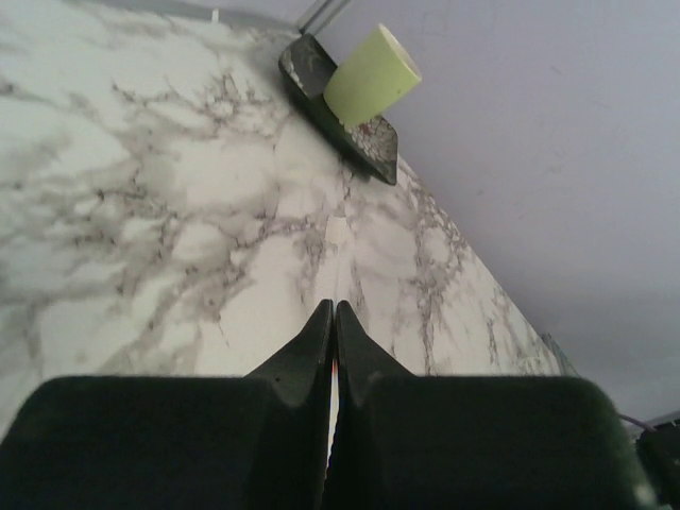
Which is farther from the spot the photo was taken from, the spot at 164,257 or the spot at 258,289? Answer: The spot at 258,289
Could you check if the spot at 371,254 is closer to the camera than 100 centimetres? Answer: Yes
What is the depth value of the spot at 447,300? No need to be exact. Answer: 50 centimetres
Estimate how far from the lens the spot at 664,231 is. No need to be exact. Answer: 69 centimetres
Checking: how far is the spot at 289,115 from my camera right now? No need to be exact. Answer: 44 centimetres
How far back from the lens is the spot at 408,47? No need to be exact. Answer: 69 centimetres
